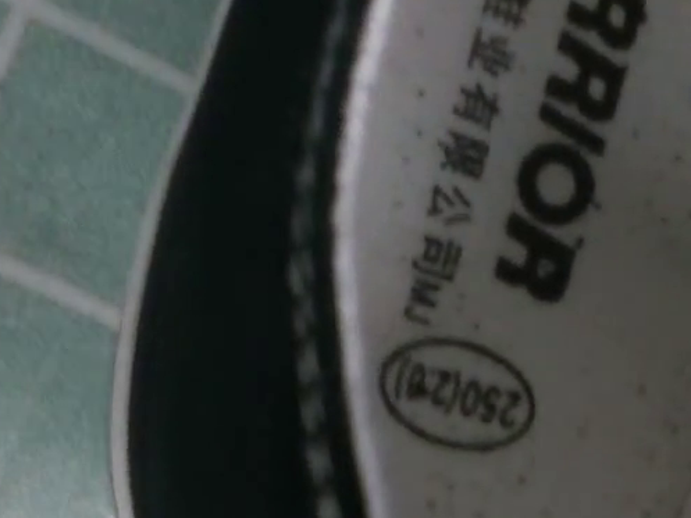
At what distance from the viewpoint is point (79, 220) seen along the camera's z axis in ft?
0.71

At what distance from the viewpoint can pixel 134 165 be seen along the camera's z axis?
0.22m

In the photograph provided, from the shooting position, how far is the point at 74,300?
0.21 m

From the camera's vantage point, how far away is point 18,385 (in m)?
0.21

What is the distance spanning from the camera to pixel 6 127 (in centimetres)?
21.5

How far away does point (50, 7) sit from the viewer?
0.717ft

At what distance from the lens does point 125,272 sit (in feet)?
0.71

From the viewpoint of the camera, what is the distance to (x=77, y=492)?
8.32 inches

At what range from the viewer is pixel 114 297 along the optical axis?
21.6cm
